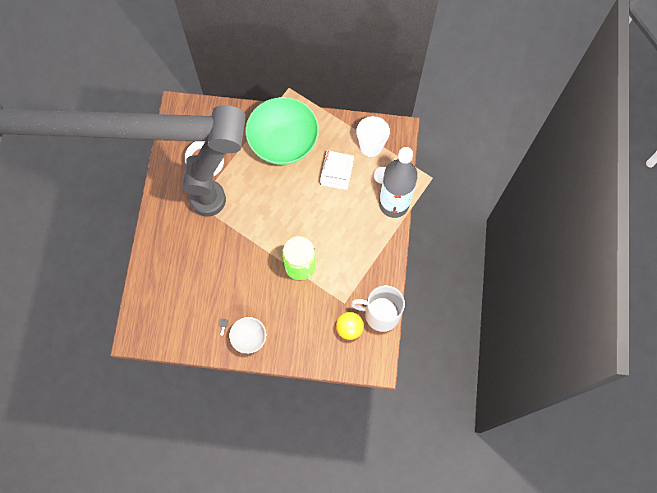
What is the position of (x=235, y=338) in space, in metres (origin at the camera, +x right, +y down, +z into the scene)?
(-0.219, 0.215, 1.842)

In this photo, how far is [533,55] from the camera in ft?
9.53

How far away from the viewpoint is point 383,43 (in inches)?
85.84

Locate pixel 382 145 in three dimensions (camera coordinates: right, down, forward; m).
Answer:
(0.132, -0.247, 1.926)

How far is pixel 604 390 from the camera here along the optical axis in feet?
8.32

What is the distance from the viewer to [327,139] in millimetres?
2008

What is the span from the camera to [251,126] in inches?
77.69

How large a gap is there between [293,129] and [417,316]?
0.89 meters

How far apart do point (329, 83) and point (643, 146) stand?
118.7 centimetres

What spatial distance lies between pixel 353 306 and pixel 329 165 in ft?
1.21

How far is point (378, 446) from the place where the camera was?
97.67 inches

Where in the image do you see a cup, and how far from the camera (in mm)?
[372, 135], 1999 mm

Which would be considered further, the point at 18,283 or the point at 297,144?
the point at 18,283

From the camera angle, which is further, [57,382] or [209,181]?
[57,382]

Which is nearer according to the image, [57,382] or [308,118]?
[308,118]

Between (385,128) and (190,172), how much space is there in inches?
19.66

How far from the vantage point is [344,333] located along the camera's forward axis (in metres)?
1.81

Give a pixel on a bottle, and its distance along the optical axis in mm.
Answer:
(398, 185), 1756 mm

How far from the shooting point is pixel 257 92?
2.54 metres
